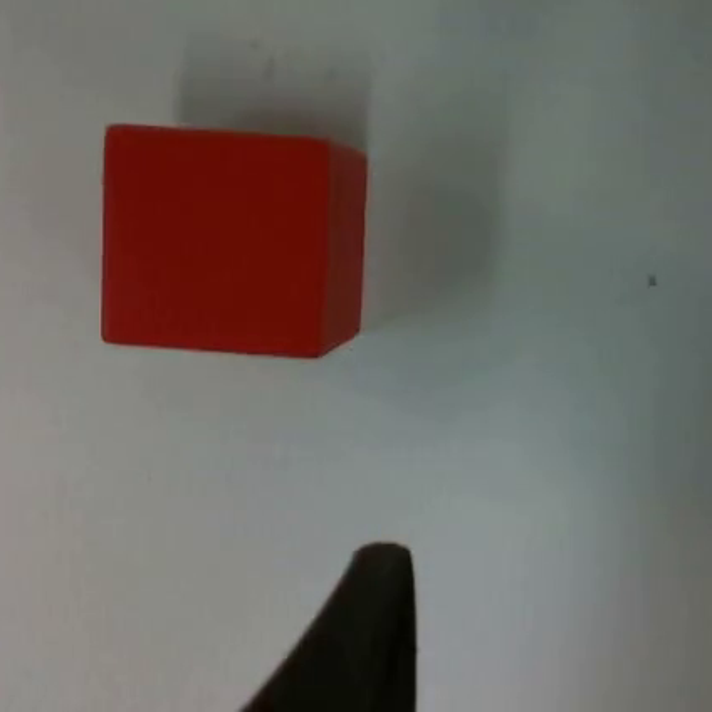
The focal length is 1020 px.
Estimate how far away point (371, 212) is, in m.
0.269
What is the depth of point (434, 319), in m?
0.270
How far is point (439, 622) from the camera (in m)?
0.276
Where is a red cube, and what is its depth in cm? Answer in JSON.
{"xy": [235, 229], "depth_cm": 22.1}
